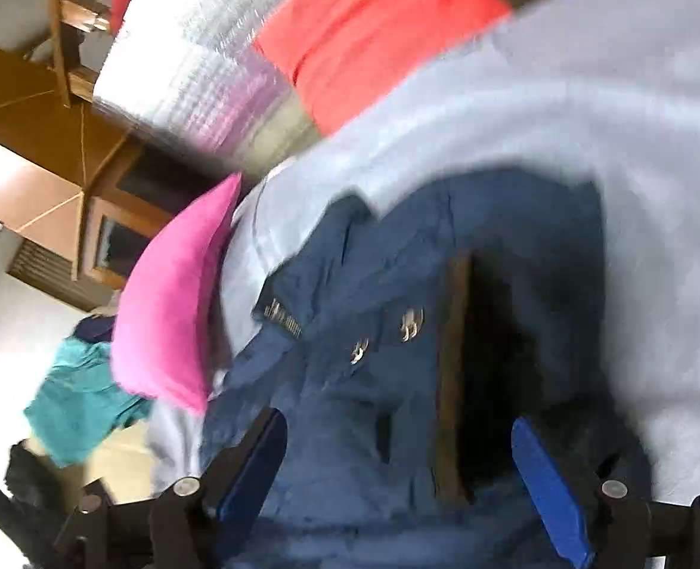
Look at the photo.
Which is closer to where the photo was taken from, the spot at (619, 464) or the spot at (275, 246)? Answer in a sentence.
Of the spot at (619, 464) and the spot at (275, 246), the lower depth value goes to the spot at (619, 464).
Which is closer to where the photo was taken from, the spot at (624, 38) or the spot at (257, 290)? Answer in a sentence.
Of the spot at (624, 38) and the spot at (257, 290), the lower depth value goes to the spot at (624, 38).
Which is closer to where the photo was taken from, the pink pillow at (174, 300) or the spot at (624, 411)? Answer in a sentence.
Of the pink pillow at (174, 300) and the spot at (624, 411), the lower depth value goes to the spot at (624, 411).
Which is closer to where the photo was taken from, the spot at (170, 506) or the spot at (665, 188)? Answer in a sentence.
Of the spot at (170, 506) and the spot at (665, 188), the lower depth value goes to the spot at (170, 506).
So how far is the spot at (665, 188) from the pink pillow at (174, 300)? Answer in a sentence.
The distance from the spot at (665, 188) to the pink pillow at (174, 300) is 0.596 m.
